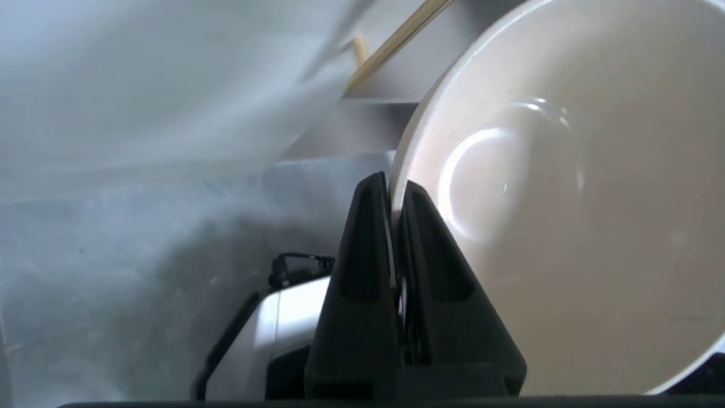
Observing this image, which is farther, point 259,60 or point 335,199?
point 335,199

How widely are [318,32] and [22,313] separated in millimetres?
687

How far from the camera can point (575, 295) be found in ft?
0.511

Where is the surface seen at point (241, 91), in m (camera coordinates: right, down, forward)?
(-0.089, -0.083, 0.275)

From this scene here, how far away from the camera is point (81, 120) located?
25.6cm

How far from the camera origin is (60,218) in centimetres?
59.5

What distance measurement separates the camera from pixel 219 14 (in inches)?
6.87

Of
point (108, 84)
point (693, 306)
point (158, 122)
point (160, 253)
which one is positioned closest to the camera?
point (693, 306)

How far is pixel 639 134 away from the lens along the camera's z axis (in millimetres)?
148

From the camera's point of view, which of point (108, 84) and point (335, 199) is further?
point (335, 199)

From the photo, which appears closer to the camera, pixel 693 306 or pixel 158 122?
pixel 693 306

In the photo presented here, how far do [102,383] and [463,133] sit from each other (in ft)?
2.557

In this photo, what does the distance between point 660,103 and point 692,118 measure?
1.2cm

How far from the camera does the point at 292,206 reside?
796 millimetres

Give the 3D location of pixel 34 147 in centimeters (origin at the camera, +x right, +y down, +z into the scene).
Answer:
(-25.1, -4.3, 28.5)

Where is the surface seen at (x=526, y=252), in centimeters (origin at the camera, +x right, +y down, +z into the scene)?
(7.3, 2.2, 16.5)

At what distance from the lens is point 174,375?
2.281 ft

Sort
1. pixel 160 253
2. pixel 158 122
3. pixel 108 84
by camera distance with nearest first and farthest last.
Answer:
pixel 108 84, pixel 158 122, pixel 160 253

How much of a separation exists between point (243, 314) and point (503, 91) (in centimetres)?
70.9

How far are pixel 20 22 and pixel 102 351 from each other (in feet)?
2.201

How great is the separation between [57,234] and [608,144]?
2.444 feet

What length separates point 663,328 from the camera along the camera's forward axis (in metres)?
0.141

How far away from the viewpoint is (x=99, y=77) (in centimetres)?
20.4
